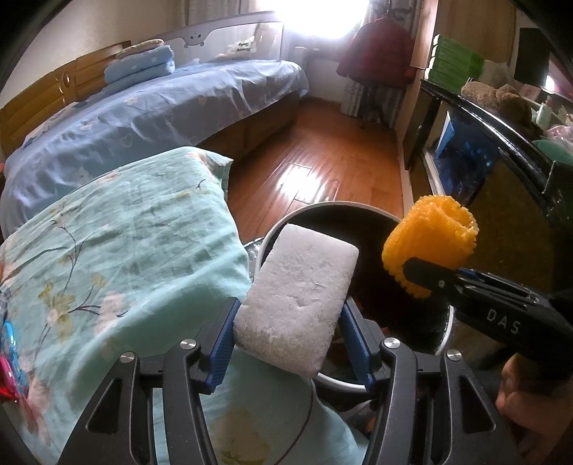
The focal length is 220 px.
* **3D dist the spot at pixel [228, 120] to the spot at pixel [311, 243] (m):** 0.82
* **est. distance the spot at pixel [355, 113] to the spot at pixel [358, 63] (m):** 0.57
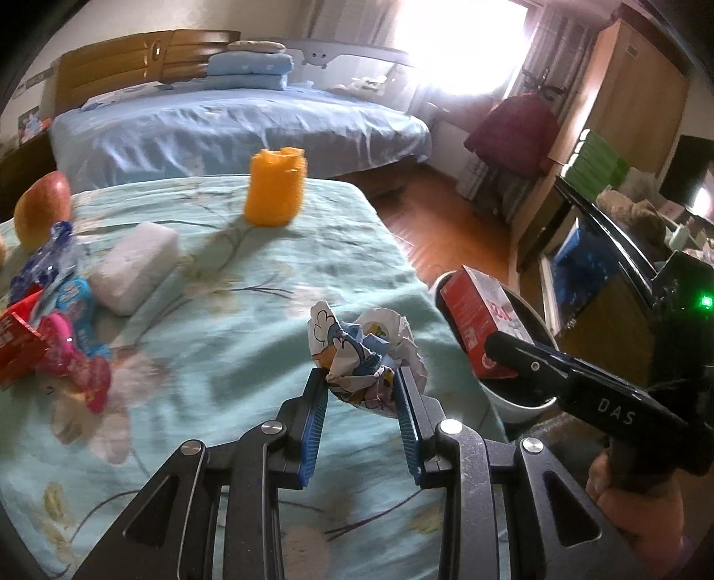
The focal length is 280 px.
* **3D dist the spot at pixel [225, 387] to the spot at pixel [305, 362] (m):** 0.05
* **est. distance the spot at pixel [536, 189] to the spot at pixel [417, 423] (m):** 2.08
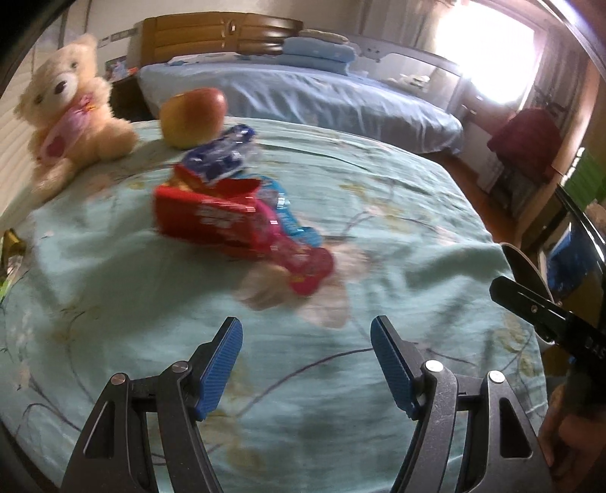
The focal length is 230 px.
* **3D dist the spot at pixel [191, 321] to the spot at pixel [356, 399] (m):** 0.12
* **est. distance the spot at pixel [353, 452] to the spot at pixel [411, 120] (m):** 1.02
